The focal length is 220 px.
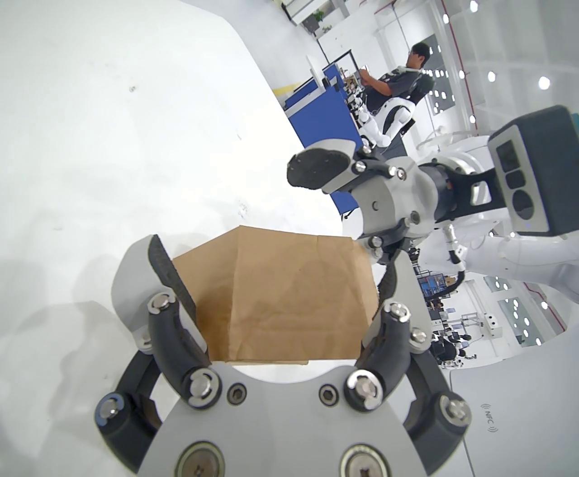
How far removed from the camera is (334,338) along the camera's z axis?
0.383 feet

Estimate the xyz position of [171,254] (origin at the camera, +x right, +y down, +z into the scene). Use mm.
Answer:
(-94, 9, 182)

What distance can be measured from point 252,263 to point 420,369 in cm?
9.3

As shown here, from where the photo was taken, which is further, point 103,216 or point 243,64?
point 243,64

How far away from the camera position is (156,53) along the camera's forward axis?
0.796ft

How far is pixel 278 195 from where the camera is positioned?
0.39 m

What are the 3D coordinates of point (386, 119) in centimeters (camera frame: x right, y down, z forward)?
(102.9, -122.2, 206.5)

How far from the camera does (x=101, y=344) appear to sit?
123 millimetres

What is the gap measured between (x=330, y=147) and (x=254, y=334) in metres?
0.14

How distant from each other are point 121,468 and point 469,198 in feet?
1.06

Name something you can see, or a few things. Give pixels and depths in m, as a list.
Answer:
- half-formed brown carton (281,293): 0.124 m

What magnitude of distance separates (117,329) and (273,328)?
4.07 inches

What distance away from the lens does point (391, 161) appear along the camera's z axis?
7.02 inches

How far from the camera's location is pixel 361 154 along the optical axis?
17.2 cm

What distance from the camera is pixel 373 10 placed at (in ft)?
15.96

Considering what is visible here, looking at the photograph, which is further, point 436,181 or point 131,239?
point 436,181

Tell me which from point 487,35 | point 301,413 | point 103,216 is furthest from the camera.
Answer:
point 487,35

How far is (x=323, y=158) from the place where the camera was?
17.6cm
